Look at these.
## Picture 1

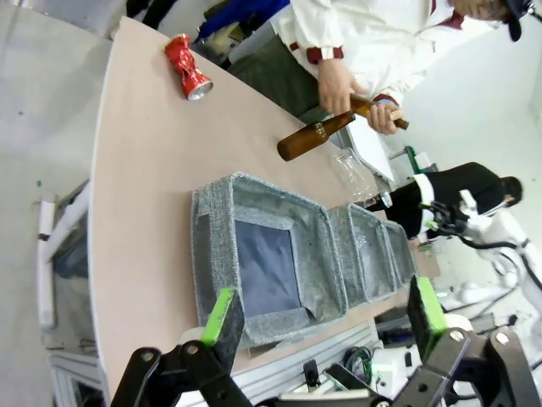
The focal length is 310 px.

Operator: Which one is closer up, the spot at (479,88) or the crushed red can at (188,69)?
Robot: The crushed red can at (188,69).
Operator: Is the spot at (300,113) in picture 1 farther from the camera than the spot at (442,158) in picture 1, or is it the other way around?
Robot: The spot at (442,158) in picture 1.
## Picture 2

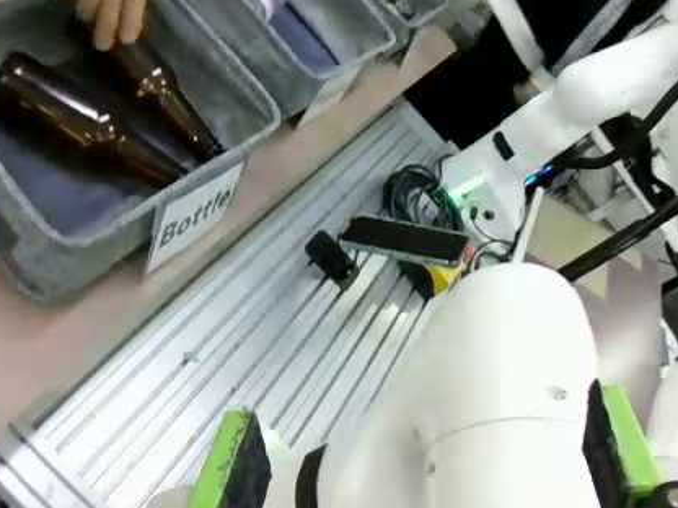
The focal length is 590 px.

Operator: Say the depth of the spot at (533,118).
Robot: Approx. 38.8in.
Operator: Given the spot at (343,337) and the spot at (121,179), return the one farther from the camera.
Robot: The spot at (343,337).
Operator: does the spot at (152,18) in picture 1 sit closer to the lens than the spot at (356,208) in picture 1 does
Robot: No.
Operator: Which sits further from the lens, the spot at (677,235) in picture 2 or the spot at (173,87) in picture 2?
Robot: The spot at (677,235) in picture 2.
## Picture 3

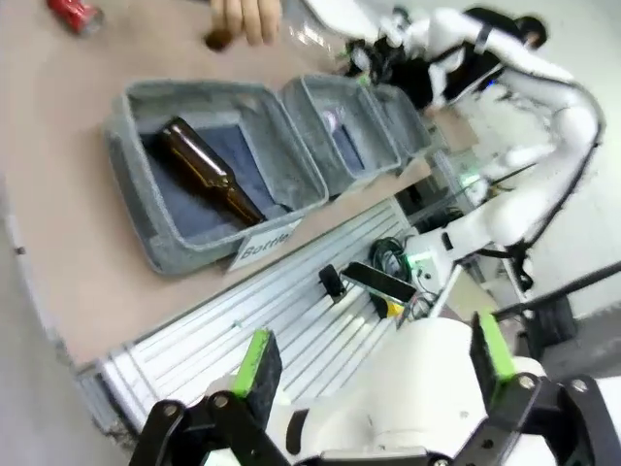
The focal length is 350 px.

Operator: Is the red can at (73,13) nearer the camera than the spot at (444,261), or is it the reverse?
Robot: The red can at (73,13).
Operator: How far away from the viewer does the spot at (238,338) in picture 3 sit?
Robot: Approx. 23.2in.
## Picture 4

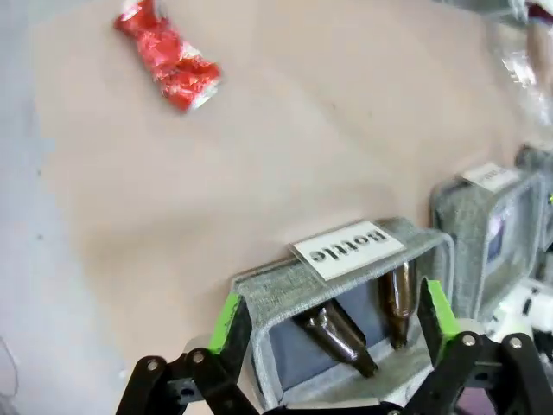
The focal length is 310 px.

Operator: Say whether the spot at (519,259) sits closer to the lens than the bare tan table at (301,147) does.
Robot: No.
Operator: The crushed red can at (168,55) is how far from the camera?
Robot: Approx. 9.4in.
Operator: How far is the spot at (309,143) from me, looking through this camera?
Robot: Approx. 13.8in.
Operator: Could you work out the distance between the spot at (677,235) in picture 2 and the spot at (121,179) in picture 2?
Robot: Approx. 87.9in.
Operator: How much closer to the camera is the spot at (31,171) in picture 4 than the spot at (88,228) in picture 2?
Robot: 8.5in.
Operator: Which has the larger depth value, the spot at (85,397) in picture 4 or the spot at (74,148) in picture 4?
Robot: The spot at (85,397) in picture 4.
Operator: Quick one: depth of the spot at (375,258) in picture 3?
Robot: Approx. 37.6in.
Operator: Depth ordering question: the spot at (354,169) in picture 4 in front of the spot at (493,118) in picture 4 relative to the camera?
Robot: Yes.
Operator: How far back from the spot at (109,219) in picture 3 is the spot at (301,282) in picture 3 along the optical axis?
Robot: Approx. 15.0in.
